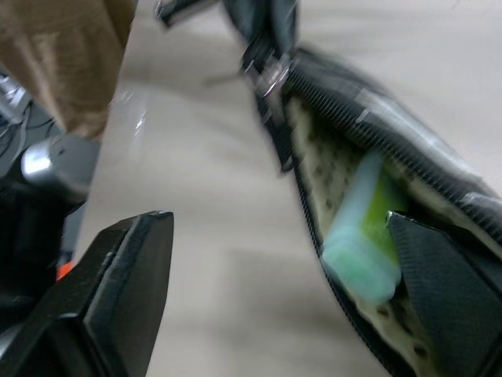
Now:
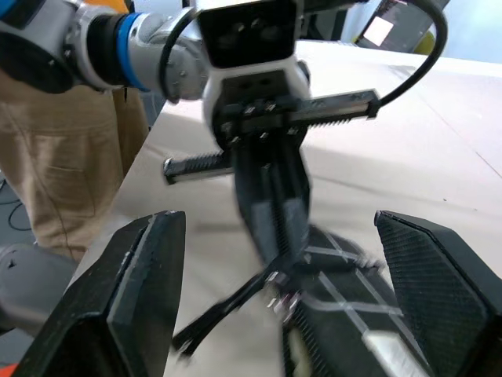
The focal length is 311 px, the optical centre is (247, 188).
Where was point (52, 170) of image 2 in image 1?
[61, 71]
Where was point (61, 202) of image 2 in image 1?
[81, 104]
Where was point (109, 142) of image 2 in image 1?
[105, 30]
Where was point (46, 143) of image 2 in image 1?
[45, 43]
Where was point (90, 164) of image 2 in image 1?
[95, 58]
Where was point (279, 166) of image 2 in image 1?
out of view
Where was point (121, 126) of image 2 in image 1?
[111, 9]
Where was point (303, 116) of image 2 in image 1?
out of view
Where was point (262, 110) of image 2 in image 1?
out of view
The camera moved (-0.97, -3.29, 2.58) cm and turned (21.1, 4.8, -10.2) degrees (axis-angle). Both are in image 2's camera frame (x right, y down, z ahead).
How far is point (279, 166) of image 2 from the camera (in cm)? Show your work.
In image 1: out of view, so can't triangulate
Depth by eye ≈ 14.9 cm
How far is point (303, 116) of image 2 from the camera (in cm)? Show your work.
In image 1: out of view, so can't triangulate
Depth by eye ≈ 14.9 cm
